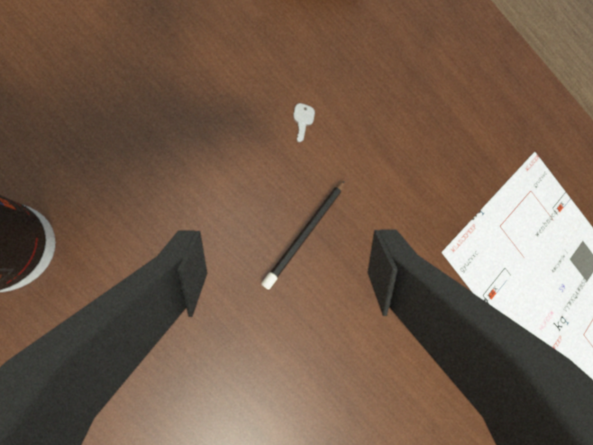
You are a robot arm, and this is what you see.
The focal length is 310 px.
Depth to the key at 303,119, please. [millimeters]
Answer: 317mm
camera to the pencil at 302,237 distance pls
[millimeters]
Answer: 289mm
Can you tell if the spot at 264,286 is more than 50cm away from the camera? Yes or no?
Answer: no
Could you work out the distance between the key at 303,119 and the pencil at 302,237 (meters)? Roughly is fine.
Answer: 0.12m
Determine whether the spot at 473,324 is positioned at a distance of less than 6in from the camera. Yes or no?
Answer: yes
